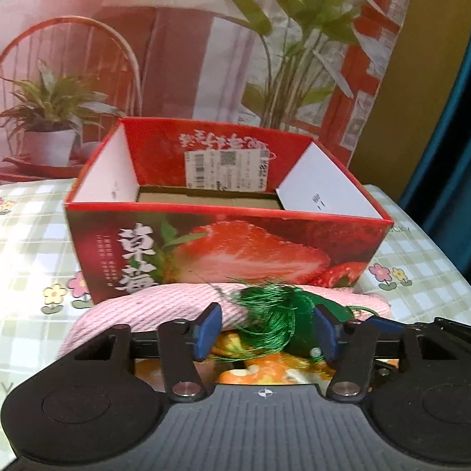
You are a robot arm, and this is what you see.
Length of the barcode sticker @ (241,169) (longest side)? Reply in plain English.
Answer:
Tip to tip, the barcode sticker @ (241,169) measures about 13cm.
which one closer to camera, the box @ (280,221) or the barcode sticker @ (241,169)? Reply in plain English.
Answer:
For the box @ (280,221) versus the barcode sticker @ (241,169), closer to the camera is the box.
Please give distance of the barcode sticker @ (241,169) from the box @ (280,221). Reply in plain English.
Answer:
From the barcode sticker @ (241,169) to the box @ (280,221) it is 22cm.
